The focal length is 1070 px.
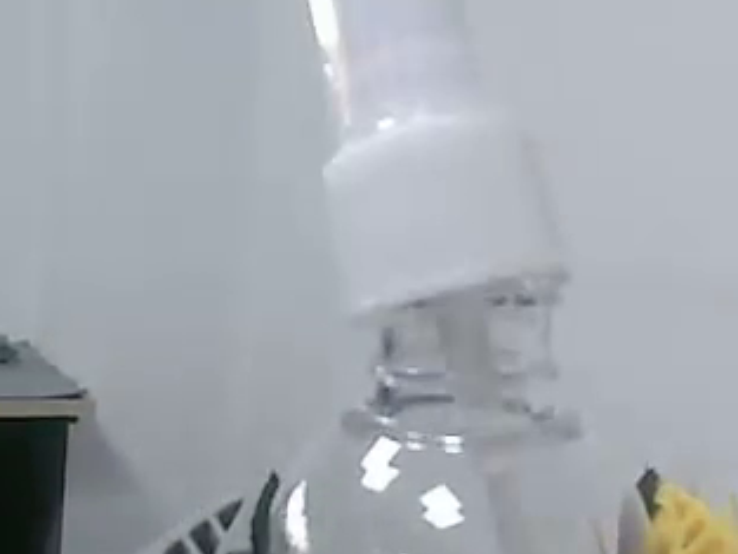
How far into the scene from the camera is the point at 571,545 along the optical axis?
0.349ft

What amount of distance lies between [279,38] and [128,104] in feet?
0.952

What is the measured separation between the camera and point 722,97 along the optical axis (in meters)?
0.747

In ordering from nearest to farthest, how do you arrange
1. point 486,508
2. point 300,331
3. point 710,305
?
point 486,508, point 710,305, point 300,331

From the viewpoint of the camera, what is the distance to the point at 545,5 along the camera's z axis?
887 millimetres

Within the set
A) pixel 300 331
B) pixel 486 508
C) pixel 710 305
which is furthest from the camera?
pixel 300 331

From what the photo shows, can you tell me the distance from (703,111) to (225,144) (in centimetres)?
64.2

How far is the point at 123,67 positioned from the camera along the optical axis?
139.2 cm

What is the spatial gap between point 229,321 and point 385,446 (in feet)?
3.776

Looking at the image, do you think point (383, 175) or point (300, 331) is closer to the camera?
point (383, 175)

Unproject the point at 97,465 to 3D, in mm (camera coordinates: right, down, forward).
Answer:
(-356, 249, 1423)

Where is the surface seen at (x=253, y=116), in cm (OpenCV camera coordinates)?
(-12.9, -18.0, 122.0)

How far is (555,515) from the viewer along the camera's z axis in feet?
0.349

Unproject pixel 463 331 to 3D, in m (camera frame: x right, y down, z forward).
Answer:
(0.010, 0.005, 0.107)

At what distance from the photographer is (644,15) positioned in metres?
0.805

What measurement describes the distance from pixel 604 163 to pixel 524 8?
165mm

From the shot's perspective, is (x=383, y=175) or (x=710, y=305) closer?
(x=383, y=175)

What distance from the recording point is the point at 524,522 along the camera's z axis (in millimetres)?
105

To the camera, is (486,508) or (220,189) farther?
(220,189)

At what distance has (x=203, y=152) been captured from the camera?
128.7 centimetres

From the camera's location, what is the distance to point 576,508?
107 mm
